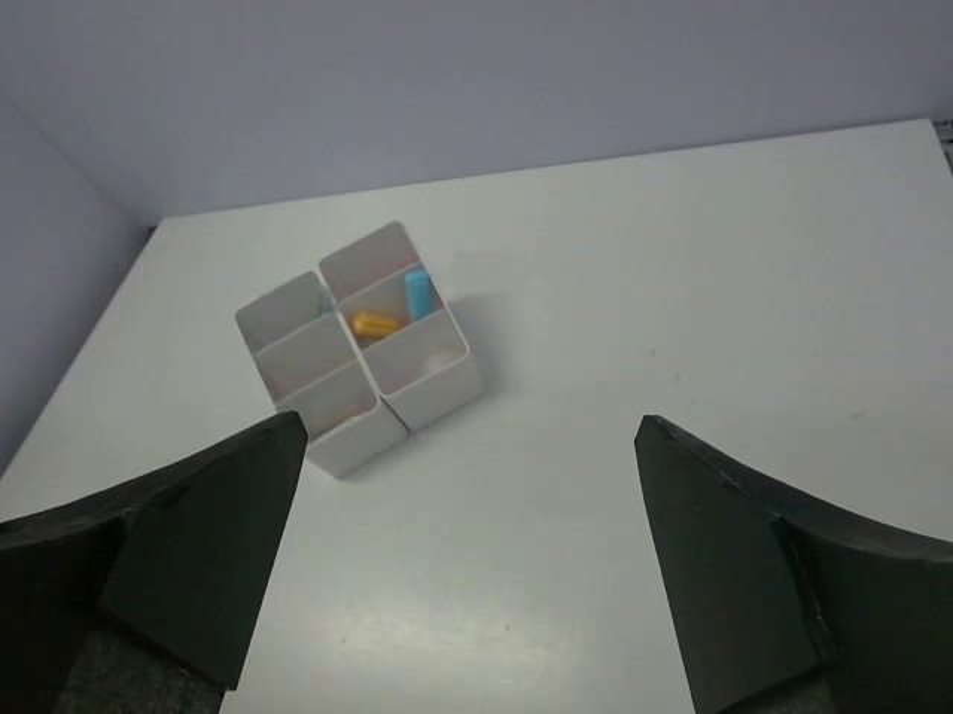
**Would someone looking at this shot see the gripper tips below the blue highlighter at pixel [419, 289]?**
yes

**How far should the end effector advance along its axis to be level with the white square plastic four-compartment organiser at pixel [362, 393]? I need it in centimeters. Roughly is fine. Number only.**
26

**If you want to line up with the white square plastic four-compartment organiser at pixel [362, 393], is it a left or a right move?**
left

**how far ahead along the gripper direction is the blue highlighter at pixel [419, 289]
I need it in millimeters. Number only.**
320

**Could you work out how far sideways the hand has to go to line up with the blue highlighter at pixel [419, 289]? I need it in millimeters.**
63 to the left

